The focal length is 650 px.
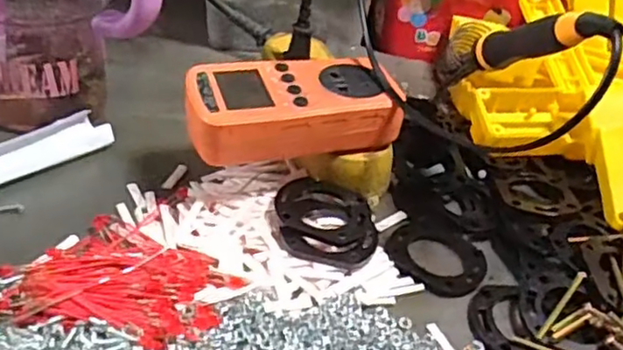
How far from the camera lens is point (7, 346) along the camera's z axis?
0.296 metres

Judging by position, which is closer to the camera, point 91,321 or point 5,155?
point 91,321

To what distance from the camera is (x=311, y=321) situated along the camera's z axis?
13.18 inches

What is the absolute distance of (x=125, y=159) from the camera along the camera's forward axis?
1.439 ft

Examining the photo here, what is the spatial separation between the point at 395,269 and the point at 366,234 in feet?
0.089

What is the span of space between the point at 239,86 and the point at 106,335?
6.30 inches

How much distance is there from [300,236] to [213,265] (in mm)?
53

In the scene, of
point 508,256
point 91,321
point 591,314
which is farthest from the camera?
point 508,256

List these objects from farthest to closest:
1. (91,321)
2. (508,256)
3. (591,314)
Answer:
(508,256) → (591,314) → (91,321)

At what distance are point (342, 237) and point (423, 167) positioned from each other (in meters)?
0.107

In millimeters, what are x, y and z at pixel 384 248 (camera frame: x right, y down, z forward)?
(43, 43, 380)

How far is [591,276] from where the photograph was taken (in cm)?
36.1

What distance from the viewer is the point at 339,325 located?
0.334 metres

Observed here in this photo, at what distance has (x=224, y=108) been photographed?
36.4 centimetres

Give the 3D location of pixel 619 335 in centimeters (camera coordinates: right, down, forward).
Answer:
(16.0, 8.4, 33.6)

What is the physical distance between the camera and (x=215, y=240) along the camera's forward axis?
369 millimetres

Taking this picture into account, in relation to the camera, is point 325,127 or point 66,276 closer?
point 66,276

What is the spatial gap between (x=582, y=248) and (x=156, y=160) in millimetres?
277

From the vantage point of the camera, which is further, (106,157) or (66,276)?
(106,157)

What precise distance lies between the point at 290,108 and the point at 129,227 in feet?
0.386

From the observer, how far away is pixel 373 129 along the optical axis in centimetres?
38.8

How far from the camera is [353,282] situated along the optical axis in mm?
360

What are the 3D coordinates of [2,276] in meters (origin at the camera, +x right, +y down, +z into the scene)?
(-0.162, 0.053, 0.338)
